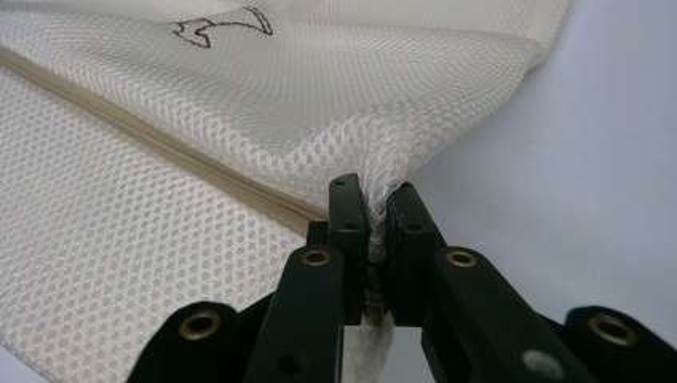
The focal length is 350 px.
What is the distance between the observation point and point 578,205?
7.56 inches

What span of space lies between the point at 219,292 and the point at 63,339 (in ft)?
0.183

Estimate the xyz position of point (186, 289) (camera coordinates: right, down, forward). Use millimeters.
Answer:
(-58, 37, 132)

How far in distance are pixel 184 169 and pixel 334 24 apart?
181 millimetres

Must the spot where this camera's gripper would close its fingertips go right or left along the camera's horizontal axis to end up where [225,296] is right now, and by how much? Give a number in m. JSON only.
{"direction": "left", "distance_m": 0.050}

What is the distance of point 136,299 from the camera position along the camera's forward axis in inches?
5.15

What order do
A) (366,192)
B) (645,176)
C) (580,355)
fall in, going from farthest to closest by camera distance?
1. (645,176)
2. (366,192)
3. (580,355)

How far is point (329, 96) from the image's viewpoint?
214mm

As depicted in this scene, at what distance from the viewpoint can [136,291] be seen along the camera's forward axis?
133 millimetres

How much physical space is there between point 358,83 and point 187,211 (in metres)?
0.132

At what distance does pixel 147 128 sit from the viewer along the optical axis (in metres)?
0.181

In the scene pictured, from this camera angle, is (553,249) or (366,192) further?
(553,249)

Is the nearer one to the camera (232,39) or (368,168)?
(368,168)

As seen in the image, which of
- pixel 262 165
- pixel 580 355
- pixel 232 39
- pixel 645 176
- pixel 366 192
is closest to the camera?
pixel 580 355

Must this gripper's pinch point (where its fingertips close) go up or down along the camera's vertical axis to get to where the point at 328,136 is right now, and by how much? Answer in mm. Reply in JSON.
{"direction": "up", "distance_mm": 30}

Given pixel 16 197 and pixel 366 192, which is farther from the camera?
pixel 16 197

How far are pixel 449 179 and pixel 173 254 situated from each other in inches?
6.32

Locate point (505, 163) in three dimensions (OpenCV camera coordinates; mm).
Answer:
(104, -18, 214)

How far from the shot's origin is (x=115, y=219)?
0.161 m

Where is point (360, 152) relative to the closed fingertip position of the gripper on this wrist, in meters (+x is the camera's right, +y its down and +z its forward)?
(-0.001, -0.023, 0.012)

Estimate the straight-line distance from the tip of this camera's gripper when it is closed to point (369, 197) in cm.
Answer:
1.3

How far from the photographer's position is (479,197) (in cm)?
20.9

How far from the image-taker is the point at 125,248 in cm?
14.8

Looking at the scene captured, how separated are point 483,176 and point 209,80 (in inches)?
6.85

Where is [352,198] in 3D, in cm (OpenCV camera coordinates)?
(0.4, 0.2, 9.5)

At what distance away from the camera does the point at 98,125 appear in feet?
0.626

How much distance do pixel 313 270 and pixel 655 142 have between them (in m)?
0.232
